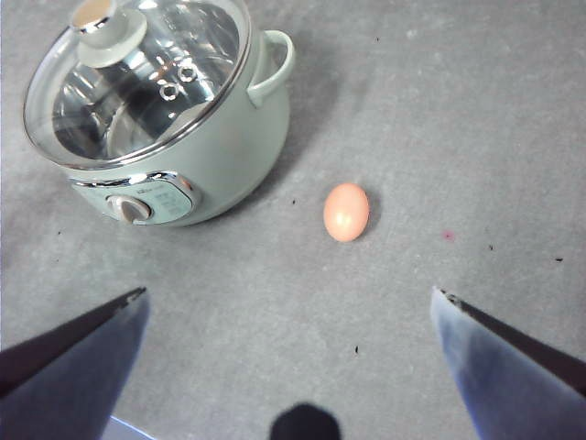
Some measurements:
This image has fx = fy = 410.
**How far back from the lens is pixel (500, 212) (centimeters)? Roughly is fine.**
37 cm

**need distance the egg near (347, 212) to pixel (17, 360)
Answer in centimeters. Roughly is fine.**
31 cm

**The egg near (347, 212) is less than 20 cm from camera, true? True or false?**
false

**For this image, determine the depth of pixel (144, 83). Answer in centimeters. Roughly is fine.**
46 cm

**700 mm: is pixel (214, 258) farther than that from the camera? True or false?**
false

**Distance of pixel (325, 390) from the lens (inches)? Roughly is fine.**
14 in

